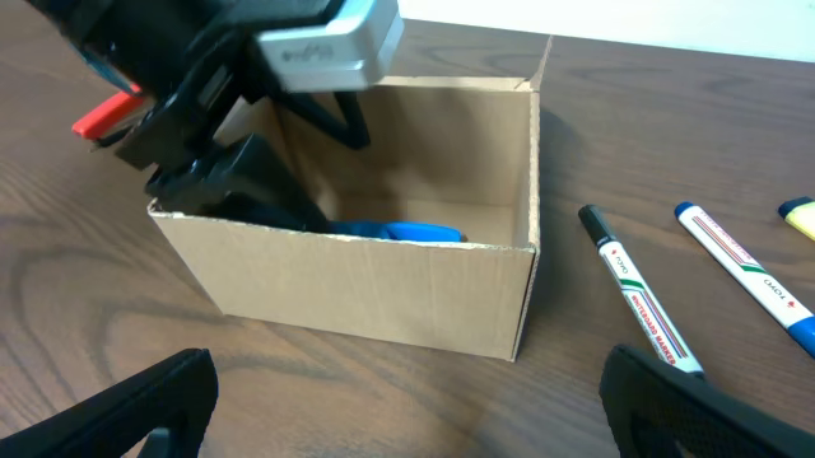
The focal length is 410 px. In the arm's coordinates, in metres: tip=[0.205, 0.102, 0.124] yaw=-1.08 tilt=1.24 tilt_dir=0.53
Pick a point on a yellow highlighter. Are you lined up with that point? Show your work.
Yellow highlighter: at (796, 210)
Going straight down, the gripper lands: below the image
Gap right in the image ≈ 0.257 m
Gap up in the image ≈ 0.170 m
Image right, in the arm's axes = (cos(yaw), sin(yaw)) = (cos(-1.08), sin(-1.08)) = (0.471, -0.882)
Image up, in the arm's axes = (-sin(yaw), cos(yaw)) = (0.882, 0.471)
Move = gap right × image right + gap up × image up = 0.257 × (0.471, -0.882) + 0.170 × (0.882, 0.471) = (0.271, -0.147) m
Goal = tip + move = (0.205, 0.102) + (0.271, -0.147) = (0.476, -0.045) m
Length of the move = √(0.271² + (-0.147)²) = 0.308 m
Lined up (within 0.02 m)? 0.308 ≥ 0.02, so no
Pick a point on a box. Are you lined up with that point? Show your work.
Box: at (446, 167)
Going straight down, the gripper lands: below the image
Gap right in the image ≈ 0.021 m
Gap up in the image ≈ 0.207 m
Image right, in the arm's axes = (cos(yaw), sin(yaw)) = (cos(-1.08), sin(-1.08)) = (0.471, -0.882)
Image up, in the arm's axes = (-sin(yaw), cos(yaw)) = (0.882, 0.471)
Move = gap right × image right + gap up × image up = 0.021 × (0.471, -0.882) + 0.207 × (0.882, 0.471) = (0.192, 0.079) m
Goal = tip + move = (0.205, 0.102) + (0.192, 0.079) = (0.397, 0.181) m
Length of the move = √(0.192² + 0.079²) = 0.208 m
Lined up (within 0.02 m)? 0.208 ≥ 0.02, so no
